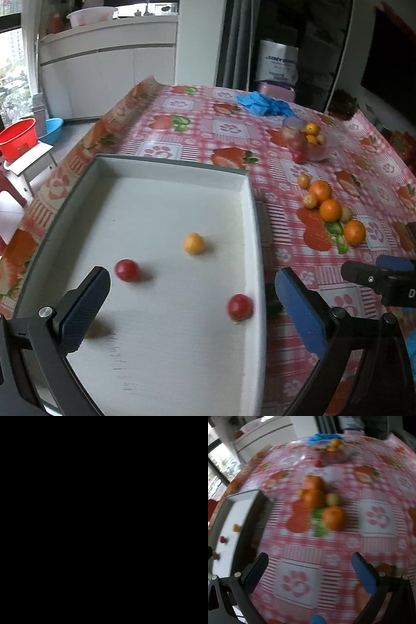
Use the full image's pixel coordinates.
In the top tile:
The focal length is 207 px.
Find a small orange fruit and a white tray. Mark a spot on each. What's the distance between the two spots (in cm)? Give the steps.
Small orange fruit: pixel (193, 243), depth ~ 20.0 cm
White tray: pixel (157, 194), depth ~ 26.3 cm
Difference in the image plane ~ 7.1 cm
Depth difference = 26.3 - 20.0 = 6.3 cm
Distance = sqrt(difference in the image plane**2 + depth difference**2) = sqrt(7.1**2 + 6.3**2) = 9.5 cm
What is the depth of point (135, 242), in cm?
21.3
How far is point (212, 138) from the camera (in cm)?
37.5
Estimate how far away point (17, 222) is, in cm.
83.6
